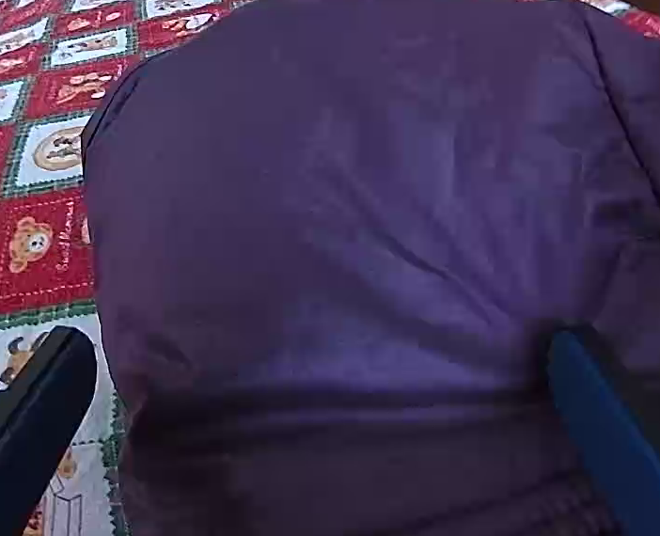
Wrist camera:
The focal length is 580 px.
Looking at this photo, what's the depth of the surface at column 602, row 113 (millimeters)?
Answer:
124 millimeters
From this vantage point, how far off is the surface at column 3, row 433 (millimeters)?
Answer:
77 millimeters
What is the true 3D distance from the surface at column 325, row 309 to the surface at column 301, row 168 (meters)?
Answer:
0.030 meters
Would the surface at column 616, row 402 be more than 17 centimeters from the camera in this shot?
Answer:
nope
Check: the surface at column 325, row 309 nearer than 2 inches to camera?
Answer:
nope
